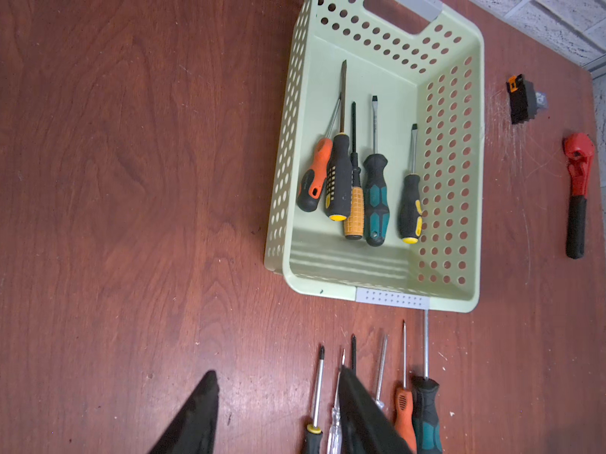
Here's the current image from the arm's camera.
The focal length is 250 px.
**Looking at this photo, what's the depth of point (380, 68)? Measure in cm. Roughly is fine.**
36 cm

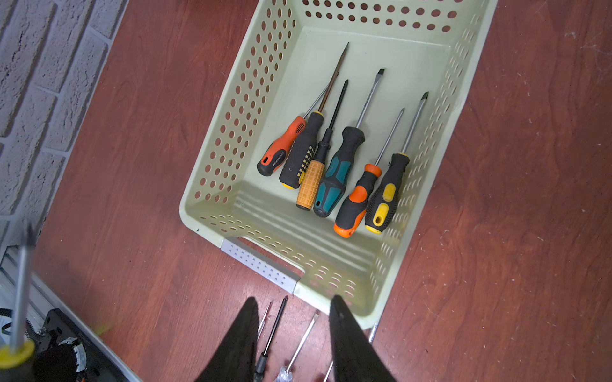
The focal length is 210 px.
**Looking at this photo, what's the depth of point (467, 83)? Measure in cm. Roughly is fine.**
16 cm

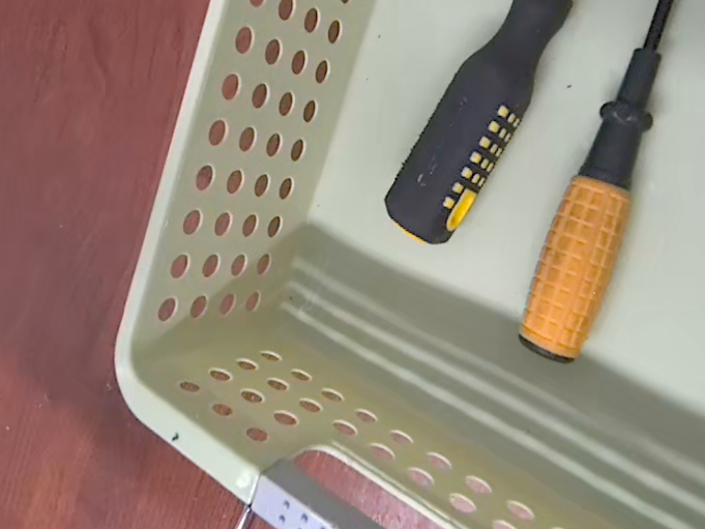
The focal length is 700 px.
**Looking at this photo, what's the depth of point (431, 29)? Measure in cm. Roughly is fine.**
26 cm

